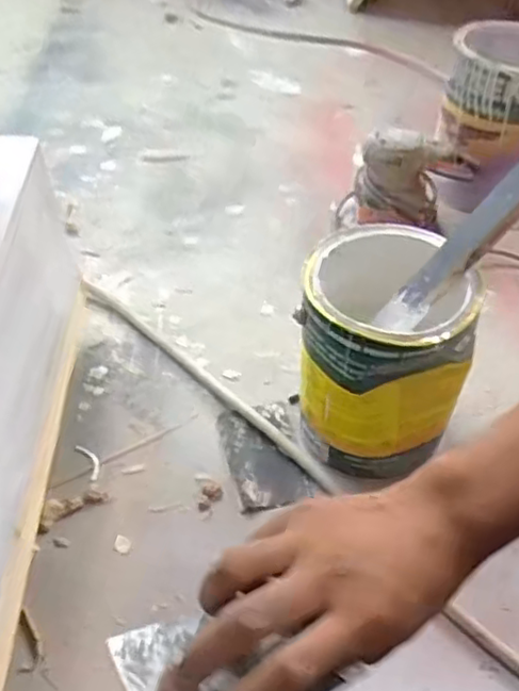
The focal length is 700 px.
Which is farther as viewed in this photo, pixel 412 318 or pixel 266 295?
pixel 266 295

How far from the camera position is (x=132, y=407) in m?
0.81

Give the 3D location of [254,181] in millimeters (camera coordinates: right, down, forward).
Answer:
(-3, -235, 1122)

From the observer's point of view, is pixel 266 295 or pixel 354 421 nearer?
pixel 354 421

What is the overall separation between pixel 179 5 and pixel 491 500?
4.713ft

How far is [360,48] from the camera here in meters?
1.47

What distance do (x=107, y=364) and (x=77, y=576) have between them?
0.914 ft

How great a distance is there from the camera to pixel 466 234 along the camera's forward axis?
2.112 ft

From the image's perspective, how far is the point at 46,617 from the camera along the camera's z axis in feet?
2.05

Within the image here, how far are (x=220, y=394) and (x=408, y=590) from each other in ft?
1.69

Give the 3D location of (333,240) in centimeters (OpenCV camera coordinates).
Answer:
(7.1, -9.5, 68.6)

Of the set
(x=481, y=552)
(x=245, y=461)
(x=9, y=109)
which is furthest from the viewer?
(x=9, y=109)

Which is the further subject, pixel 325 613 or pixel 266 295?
pixel 266 295

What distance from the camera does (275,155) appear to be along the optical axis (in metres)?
1.18

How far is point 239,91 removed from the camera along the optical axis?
1.35 meters

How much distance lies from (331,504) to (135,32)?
4.210 ft

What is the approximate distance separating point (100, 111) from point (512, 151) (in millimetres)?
661

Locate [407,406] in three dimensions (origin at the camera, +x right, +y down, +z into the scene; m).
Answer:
(0.142, 0.059, 0.663)

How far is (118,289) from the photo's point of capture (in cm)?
94.3

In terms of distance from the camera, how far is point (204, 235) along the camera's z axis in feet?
3.37

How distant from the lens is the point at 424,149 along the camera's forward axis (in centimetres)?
96.6

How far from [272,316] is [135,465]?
27.7cm

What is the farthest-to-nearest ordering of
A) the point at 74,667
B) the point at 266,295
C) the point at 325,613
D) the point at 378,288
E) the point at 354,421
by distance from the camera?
the point at 266,295
the point at 378,288
the point at 354,421
the point at 74,667
the point at 325,613
